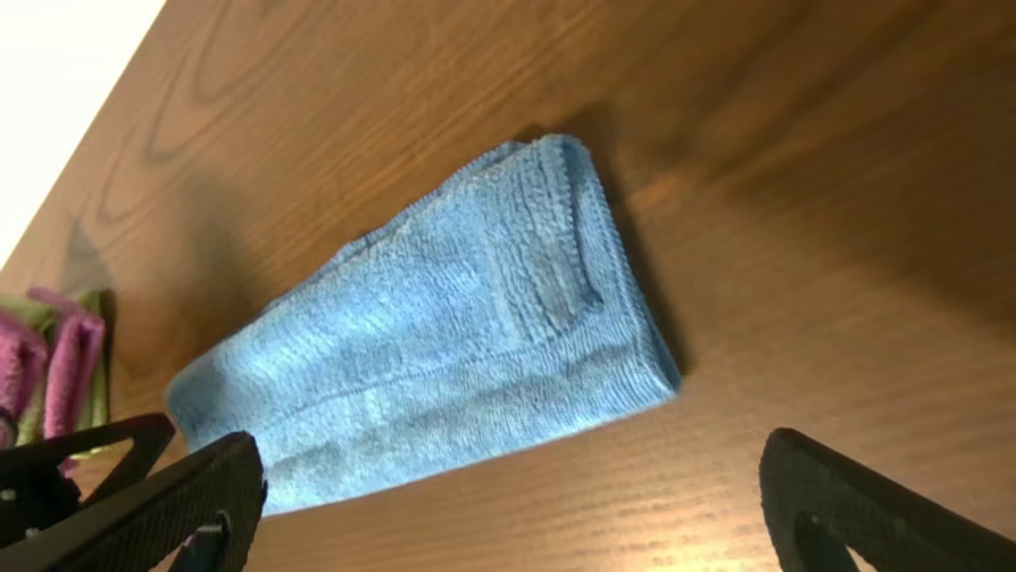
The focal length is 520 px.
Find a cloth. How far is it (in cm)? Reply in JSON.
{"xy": [464, 343], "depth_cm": 20.9}
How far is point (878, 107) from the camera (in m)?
0.143
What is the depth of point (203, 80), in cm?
37.3
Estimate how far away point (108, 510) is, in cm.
6.6
